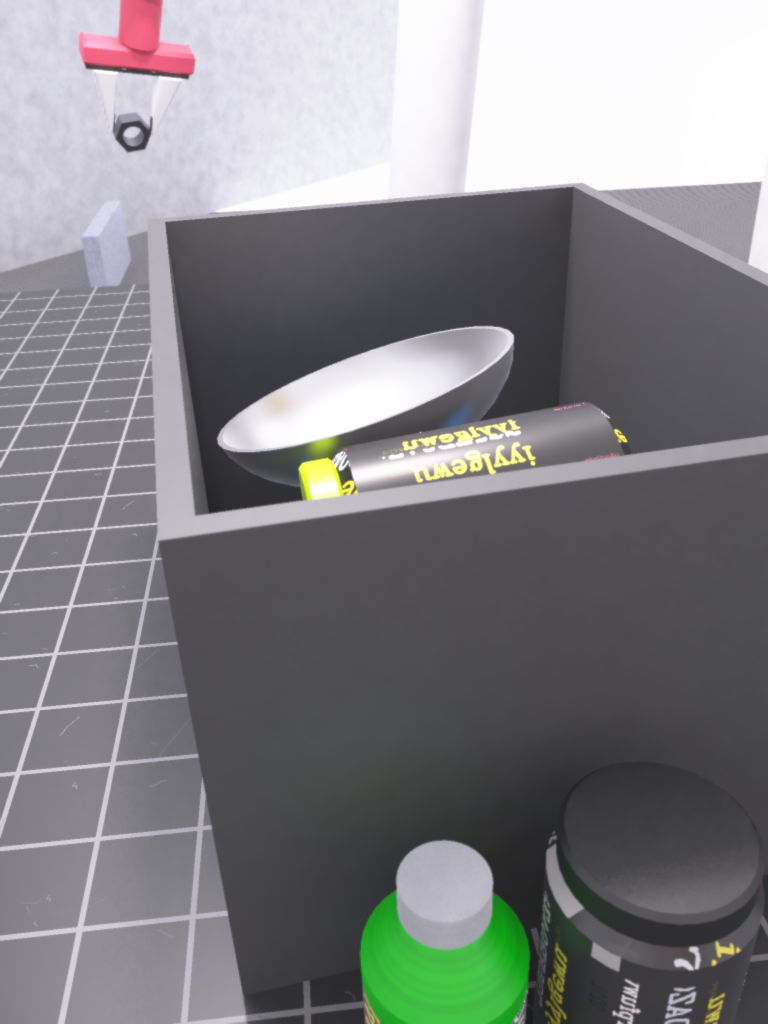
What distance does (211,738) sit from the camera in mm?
309

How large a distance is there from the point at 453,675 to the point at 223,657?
0.259ft

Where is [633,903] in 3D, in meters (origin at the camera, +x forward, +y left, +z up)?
(0.278, -0.074, -0.117)

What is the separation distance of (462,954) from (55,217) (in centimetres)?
425.5

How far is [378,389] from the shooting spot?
1.871 ft

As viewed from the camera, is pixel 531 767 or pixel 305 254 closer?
pixel 531 767

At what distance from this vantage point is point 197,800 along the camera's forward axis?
1.540 ft

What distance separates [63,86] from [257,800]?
4.225 meters

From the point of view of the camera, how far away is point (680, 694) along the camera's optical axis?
0.349m

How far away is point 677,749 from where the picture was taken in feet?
1.195

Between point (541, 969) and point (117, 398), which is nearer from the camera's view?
point (541, 969)

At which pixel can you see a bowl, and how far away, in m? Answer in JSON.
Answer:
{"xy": [371, 399], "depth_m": 0.569}

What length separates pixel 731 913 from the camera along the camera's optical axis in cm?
27.7

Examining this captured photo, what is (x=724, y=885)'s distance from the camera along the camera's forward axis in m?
0.283

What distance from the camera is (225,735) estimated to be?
0.309 metres

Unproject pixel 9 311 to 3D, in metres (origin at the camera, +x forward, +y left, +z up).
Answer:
(1.150, 0.461, 0.247)

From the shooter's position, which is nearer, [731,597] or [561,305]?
[731,597]

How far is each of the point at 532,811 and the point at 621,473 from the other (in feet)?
0.485
